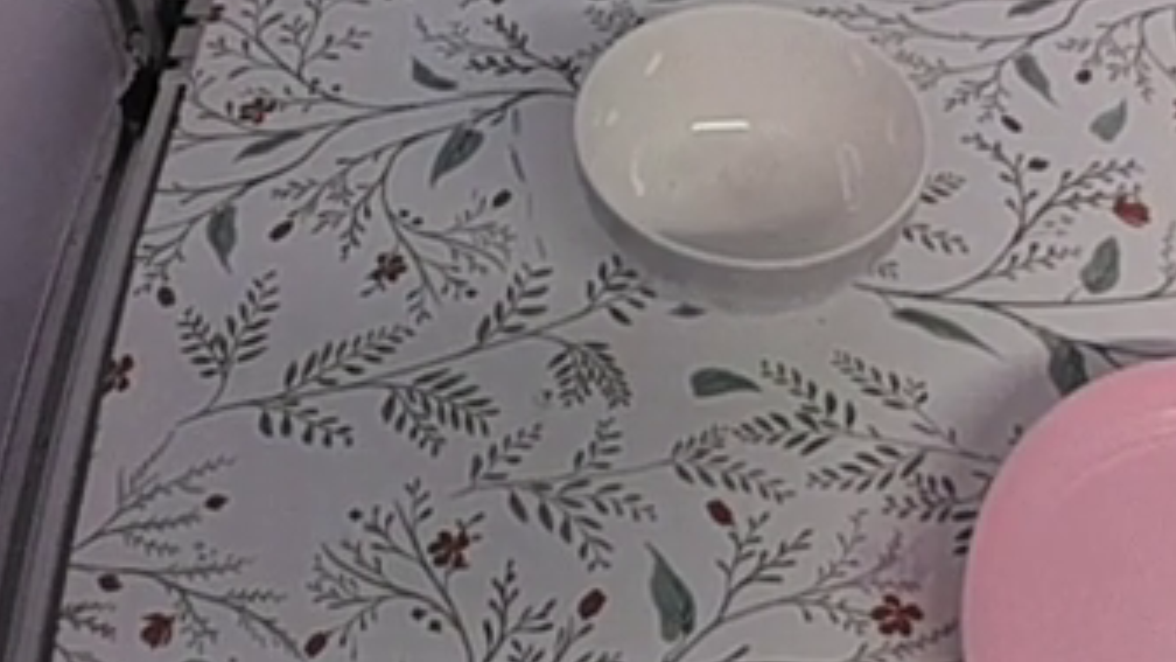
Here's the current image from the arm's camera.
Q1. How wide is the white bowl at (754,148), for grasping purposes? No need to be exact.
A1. About 4 inches

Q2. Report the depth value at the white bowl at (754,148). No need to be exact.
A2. About 17 inches

